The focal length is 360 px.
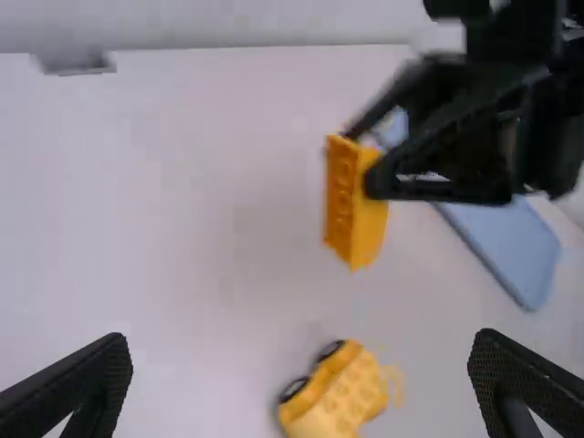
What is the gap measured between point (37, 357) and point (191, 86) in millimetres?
310

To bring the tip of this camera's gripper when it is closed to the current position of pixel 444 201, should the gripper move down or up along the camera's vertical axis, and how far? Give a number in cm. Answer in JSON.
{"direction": "up", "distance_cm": 4.4}

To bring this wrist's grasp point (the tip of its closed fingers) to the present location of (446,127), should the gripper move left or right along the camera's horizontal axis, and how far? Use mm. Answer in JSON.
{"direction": "right", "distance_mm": 59}

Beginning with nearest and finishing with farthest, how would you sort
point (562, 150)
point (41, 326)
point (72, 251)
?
1. point (562, 150)
2. point (41, 326)
3. point (72, 251)

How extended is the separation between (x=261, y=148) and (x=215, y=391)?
0.262 m

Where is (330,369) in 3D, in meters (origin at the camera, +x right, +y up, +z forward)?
(0.024, -0.115, 0.278)

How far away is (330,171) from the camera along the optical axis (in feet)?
0.535

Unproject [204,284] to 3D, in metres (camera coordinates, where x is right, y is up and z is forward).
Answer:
(-0.077, -0.050, 0.289)

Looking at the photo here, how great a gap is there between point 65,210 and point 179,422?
0.173 meters

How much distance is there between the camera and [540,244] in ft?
2.094

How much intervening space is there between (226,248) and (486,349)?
0.839ft

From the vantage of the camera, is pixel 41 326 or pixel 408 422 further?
pixel 408 422

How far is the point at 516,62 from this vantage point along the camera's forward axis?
154 mm

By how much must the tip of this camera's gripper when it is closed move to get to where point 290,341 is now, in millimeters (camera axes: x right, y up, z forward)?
(-8, -66, 206)

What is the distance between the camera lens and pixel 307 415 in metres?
0.240

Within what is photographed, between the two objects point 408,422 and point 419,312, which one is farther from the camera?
point 419,312

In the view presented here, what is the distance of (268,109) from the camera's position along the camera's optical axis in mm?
461

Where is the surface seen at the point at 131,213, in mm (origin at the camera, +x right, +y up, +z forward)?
(-137, 7, 289)

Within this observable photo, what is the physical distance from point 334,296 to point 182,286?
0.147 m

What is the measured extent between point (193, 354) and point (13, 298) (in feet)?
0.389

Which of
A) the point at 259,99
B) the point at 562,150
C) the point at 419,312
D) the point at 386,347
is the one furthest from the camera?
the point at 259,99

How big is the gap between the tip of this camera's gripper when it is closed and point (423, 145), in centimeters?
9.6

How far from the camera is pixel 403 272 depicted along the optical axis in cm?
42.3

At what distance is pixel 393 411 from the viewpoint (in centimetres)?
31.6

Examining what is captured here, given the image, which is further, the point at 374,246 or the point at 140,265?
the point at 140,265

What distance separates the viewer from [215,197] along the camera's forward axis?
0.342 meters

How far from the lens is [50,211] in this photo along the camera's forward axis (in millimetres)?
258
